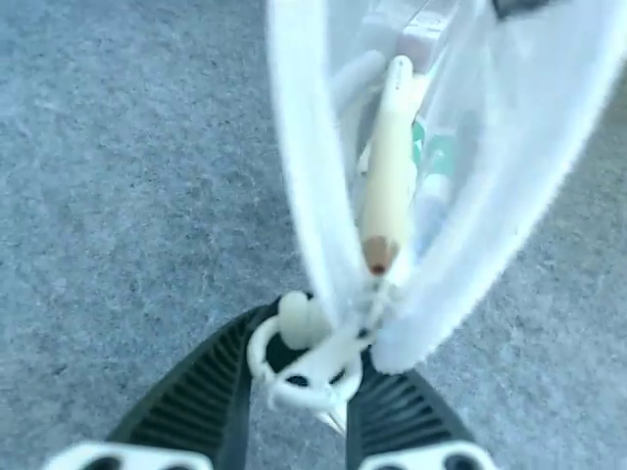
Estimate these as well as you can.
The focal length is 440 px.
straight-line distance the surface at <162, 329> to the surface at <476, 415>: 0.156 m
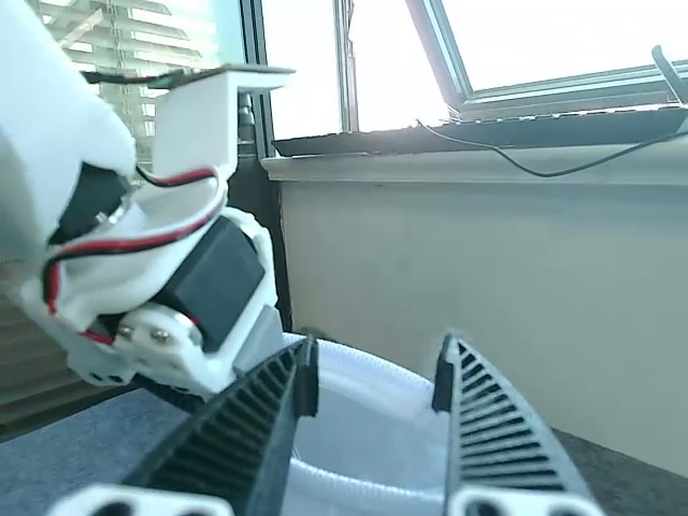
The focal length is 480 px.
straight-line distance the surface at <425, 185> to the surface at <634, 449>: 0.300 m
